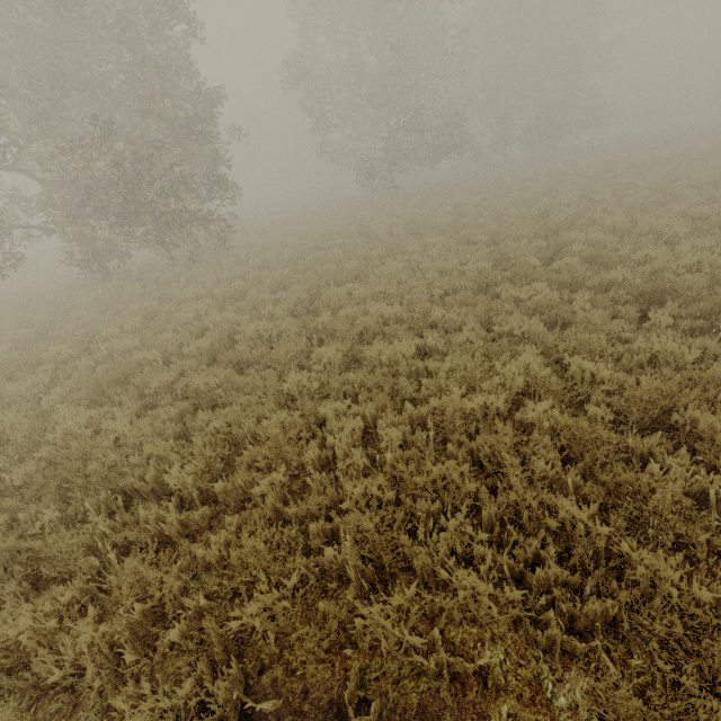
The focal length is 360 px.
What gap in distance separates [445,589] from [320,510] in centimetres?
157

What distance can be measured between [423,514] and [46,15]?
20.1 metres

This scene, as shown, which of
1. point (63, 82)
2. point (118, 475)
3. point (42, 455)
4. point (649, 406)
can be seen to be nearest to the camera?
point (649, 406)

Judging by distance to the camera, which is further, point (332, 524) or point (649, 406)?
point (649, 406)

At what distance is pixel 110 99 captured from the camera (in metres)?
14.6

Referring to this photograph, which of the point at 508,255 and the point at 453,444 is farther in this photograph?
the point at 508,255

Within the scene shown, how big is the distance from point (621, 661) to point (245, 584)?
119 inches

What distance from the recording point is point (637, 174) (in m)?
18.7

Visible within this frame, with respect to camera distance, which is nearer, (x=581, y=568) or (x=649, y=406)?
(x=581, y=568)

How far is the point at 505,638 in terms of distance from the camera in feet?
9.33

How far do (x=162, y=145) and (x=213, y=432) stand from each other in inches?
647

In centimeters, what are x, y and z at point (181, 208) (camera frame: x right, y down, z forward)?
(-691, -586, 1395)

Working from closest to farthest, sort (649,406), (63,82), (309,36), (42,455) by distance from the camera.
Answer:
(649,406) < (42,455) < (63,82) < (309,36)

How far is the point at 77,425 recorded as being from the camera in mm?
5922

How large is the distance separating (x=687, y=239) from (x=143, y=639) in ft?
42.0

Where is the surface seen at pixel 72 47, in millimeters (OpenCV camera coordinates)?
(-10373, -11267, 12992)

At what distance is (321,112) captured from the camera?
28016 mm

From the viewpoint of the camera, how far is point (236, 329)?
909 cm

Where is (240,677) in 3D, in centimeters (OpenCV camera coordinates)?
(-94, 249, 283)

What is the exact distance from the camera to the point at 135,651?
3094mm

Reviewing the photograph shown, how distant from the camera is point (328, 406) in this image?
515cm

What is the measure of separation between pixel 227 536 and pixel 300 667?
1444mm
